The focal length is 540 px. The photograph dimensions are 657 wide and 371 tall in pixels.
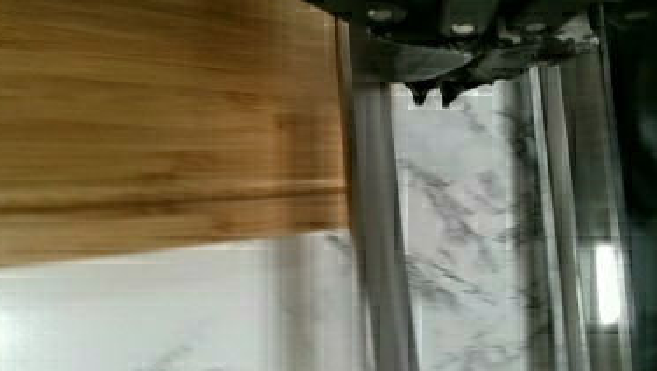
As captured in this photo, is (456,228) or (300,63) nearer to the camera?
(300,63)

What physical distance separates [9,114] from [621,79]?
0.964 feet

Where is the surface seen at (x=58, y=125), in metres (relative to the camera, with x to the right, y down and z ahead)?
(-0.079, -0.018, 0.160)

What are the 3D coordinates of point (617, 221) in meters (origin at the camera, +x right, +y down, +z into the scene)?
(0.157, 0.020, 0.292)

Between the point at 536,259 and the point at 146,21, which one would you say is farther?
the point at 536,259

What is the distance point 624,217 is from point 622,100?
0.065 metres

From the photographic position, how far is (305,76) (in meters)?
0.215

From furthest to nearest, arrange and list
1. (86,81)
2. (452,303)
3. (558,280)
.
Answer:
(558,280) → (452,303) → (86,81)

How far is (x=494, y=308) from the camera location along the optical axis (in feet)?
0.979

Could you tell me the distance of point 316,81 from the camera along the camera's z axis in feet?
0.716

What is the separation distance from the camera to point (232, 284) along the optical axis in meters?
0.208

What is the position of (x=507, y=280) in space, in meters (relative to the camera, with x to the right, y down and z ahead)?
(0.102, 0.055, 0.307)

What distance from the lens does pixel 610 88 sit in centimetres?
30.2

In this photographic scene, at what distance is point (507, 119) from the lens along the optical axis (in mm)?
325

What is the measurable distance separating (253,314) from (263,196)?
1.91 inches

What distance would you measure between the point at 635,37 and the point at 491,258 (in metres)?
0.145

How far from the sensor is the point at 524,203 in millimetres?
324

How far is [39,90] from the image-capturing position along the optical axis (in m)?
0.158

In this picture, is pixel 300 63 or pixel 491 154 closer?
pixel 300 63

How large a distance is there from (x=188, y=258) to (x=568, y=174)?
8.65 inches

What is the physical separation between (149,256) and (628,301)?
0.246 meters

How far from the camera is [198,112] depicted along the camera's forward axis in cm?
18.6

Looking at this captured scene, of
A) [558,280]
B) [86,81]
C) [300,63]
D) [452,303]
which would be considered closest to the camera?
[86,81]
